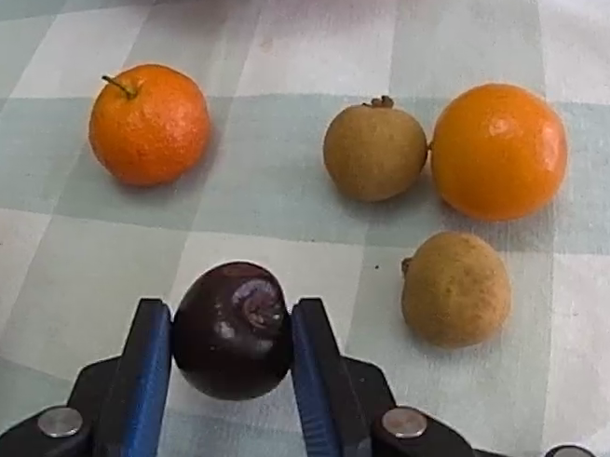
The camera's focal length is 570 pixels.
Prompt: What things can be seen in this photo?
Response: Two orange citrus fruits, two brownish round fruits, a dark purple round fruit, a gripper and a checked cloth are in view.

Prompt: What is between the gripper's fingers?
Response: A dark purple round fruit

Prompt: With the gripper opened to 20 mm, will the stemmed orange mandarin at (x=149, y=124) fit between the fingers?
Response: No.

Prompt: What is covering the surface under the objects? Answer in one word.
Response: Tablecloth

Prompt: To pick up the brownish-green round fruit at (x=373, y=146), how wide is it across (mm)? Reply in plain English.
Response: 29 mm or so.

